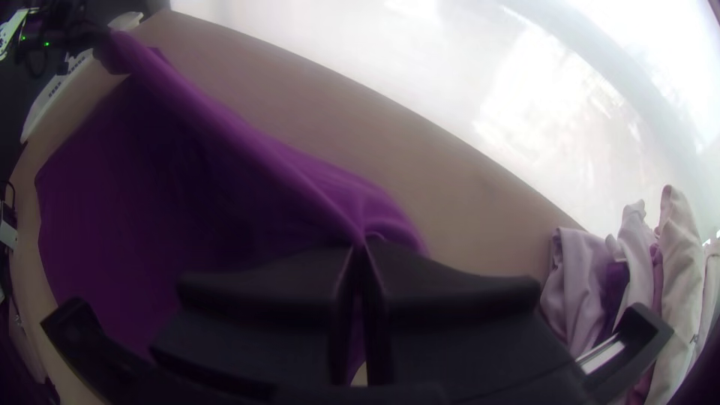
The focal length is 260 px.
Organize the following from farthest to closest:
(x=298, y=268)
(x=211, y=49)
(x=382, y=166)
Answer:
(x=211, y=49) > (x=382, y=166) > (x=298, y=268)

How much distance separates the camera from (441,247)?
227mm

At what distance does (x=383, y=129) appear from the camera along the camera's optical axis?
291 mm

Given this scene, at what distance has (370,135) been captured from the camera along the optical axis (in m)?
0.284

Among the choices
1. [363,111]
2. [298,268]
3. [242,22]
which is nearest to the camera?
[298,268]

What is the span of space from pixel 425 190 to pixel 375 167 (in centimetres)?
5.6

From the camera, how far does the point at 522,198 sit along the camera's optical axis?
0.264 m

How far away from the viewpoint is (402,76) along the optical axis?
35.7 centimetres

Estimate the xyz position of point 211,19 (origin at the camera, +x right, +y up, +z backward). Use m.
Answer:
(-0.329, 0.338, -0.425)

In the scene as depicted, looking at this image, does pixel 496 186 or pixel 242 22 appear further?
pixel 242 22

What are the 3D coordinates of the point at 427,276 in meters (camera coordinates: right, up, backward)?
(0.014, -0.022, -0.050)

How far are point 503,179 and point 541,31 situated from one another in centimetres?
20.0

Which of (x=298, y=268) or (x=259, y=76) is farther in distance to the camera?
(x=259, y=76)

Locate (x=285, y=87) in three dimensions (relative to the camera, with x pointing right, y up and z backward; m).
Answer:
(-0.097, 0.109, -0.311)

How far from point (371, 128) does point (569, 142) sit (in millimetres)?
290

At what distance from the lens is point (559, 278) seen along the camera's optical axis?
0.629 feet

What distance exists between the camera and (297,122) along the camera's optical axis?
283mm

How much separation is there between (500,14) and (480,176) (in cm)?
21.2

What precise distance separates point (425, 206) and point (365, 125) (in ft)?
0.372

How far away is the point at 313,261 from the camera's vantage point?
65mm

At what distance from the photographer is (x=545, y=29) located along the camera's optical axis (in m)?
0.223

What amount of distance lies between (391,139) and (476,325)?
256mm
